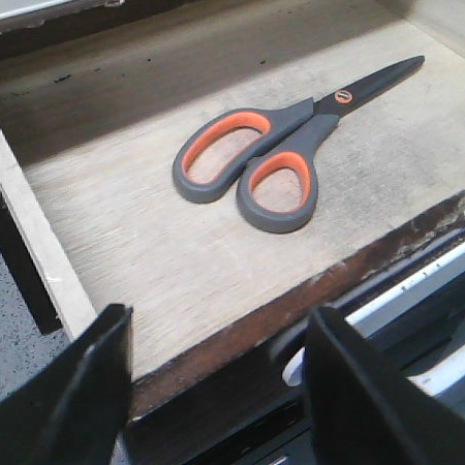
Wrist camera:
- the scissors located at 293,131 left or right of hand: right
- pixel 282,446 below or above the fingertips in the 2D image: below
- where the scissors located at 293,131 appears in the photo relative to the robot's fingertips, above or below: above
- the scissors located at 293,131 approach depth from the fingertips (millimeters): 181
